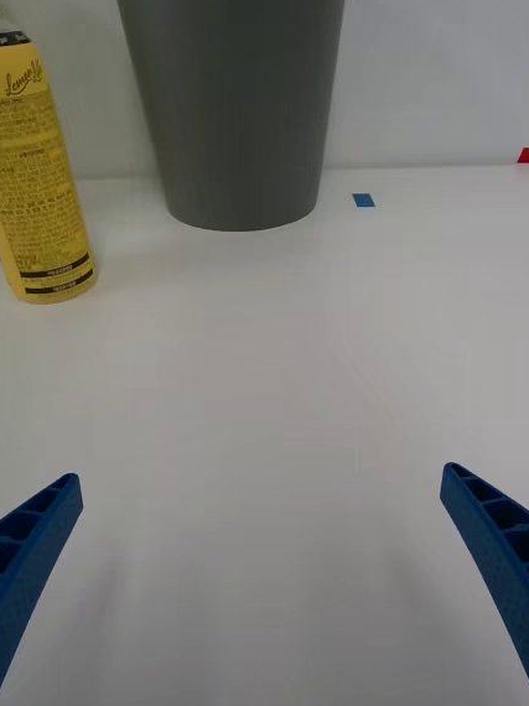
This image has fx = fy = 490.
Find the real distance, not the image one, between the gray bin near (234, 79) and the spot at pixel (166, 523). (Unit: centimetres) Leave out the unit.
32.4
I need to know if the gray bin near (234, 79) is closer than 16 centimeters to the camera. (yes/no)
no
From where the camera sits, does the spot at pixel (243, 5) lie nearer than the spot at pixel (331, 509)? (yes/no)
no
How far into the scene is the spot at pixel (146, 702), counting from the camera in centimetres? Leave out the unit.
16.1
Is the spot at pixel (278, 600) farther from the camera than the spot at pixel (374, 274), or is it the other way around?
spot at pixel (374, 274)
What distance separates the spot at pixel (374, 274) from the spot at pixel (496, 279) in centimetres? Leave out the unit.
9.3
